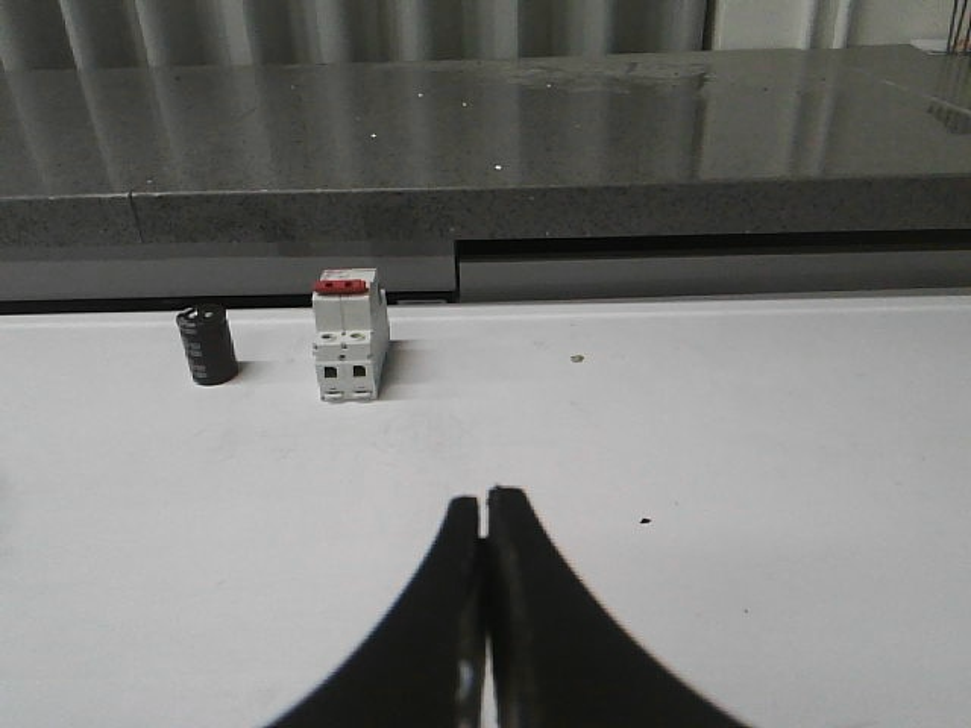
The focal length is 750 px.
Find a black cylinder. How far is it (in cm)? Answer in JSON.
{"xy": [204, 326], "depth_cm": 47.4}
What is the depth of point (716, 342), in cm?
52.2
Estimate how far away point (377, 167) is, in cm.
58.8
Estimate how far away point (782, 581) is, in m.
0.332
